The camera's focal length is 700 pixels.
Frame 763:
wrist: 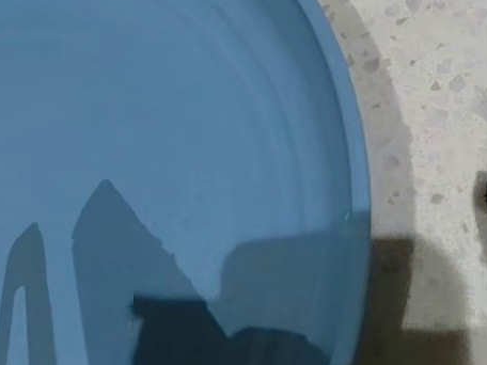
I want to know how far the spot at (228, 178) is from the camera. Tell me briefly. The depth is 154 millimeters.
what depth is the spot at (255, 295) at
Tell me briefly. Estimated at 143 millimeters.
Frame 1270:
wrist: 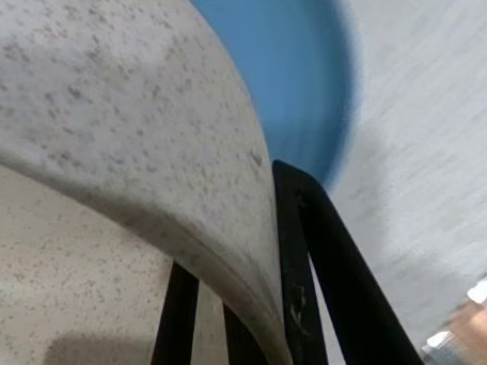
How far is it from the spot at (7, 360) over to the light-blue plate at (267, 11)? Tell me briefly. About 164 millimeters.
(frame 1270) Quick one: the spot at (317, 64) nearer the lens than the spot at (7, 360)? No.
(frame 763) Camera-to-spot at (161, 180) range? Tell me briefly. That's 159 millimeters.
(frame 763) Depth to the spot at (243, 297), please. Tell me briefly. 144 millimeters from the camera.
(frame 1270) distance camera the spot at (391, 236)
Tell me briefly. Somewhere near 231 millimeters.
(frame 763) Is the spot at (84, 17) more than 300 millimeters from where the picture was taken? No.
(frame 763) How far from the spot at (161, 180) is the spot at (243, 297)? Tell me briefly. It's about 34 millimeters.
